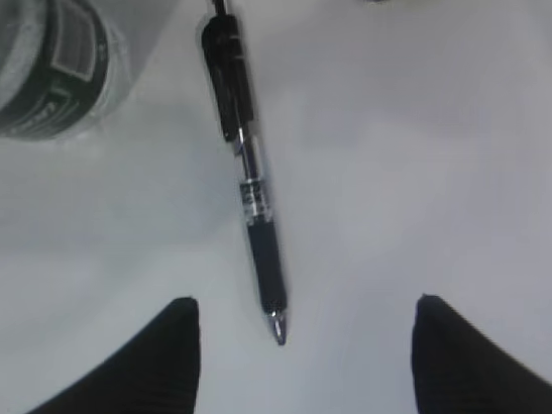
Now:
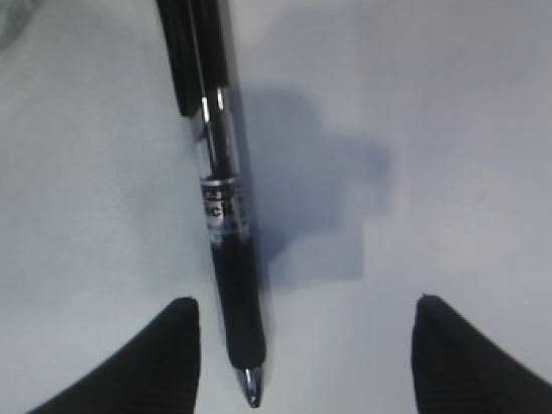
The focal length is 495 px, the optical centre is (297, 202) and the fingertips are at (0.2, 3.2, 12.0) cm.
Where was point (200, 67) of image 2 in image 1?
[237, 110]
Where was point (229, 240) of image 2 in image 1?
[258, 219]
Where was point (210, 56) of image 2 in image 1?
[243, 102]
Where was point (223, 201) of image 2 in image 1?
[254, 192]
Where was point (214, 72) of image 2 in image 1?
[245, 110]
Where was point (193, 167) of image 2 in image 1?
[233, 175]
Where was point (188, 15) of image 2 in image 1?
[229, 79]
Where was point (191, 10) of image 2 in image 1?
[230, 76]
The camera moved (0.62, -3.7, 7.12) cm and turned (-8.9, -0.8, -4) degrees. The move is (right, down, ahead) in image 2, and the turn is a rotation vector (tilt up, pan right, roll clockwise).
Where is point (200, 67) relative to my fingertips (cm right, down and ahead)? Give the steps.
In image 1: (237, 110)
Lens distortion: small
Corrected for the turn = (237, 110) rotated by (8.9, 0.8, 4) degrees = (251, 24)
Parallax in x = 251 - 200 = 51 px
Pixels from centre = 251 - 297 = -46 px
Depth = (focal length * move right - pixels from centre * move ahead) / parallax = (495 * 0.62 - (-46) * 7.12) / 51 = (306.9 - (-327.52)) / 51 = 634.42 / 51 = 12.4 cm
Right of the camera = (x - centre x) * depth / focal length = (200 - 297) * 12.4 / 495 = -2.4 cm
Down from the camera = (y - centre y) * depth / focal length = (67 - 202) * 12.4 / 495 = -3.4 cm
Offset = (right, down, depth) - fingertips = (-2.4, -3.4, 12.4) - (0.2, 3.2, 12.0) = (-2.6, -6.6, 0.4) cm
Would the fingertips close on that exact spot? no
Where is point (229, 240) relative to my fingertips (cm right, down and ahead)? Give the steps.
In image 1: (258, 219)
Lens distortion: small
Corrected for the turn = (258, 219) rotated by (8.9, 0.8, 4) degrees = (266, 139)
Parallax in y = 139 - 240 = -101 px
Pixels from centre = 139 - 202 = -63 px
Depth = (focal length * move down - pixels from centre * move ahead) / parallax = (495 * (-3.7) - (-63) * 7.12) / (-101) = (-1831.5 - (-448.56)) / (-101) = -1382.94 / (-101) = 13.7 cm
Right of the camera = (x - centre x) * depth / focal length = (229 - 297) * 13.7 / 495 = -1.9 cm
Down from the camera = (y - centre y) * depth / focal length = (240 - 202) * 13.7 / 495 = 1.1 cm
Offset = (right, down, depth) - fingertips = (-1.9, 1.1, 13.7) - (0.2, 3.2, 12.0) = (-2.1, -2.1, 1.7) cm
Would the fingertips close on that exact spot? no
